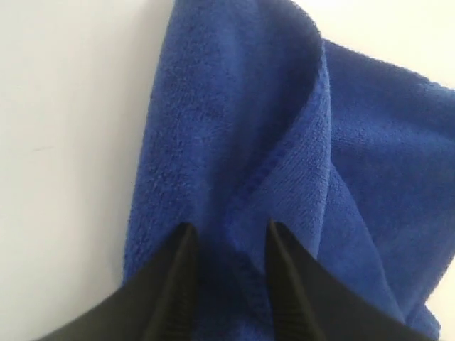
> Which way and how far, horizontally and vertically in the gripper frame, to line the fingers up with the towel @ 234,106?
right by 0.2cm, then up by 4.3cm
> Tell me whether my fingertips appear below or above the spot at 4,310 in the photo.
above
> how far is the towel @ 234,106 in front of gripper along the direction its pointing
around 2.7cm
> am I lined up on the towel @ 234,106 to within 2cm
no
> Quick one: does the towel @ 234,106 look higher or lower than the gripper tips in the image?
higher
